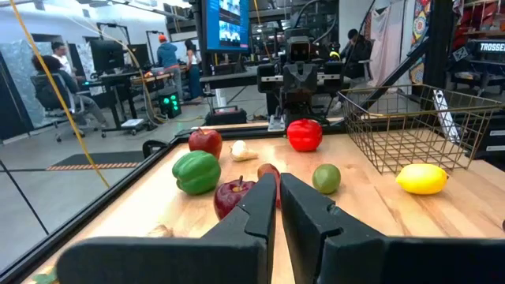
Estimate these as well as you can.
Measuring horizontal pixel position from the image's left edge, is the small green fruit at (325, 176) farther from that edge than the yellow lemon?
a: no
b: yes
a
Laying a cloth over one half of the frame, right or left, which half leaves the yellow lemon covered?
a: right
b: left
a
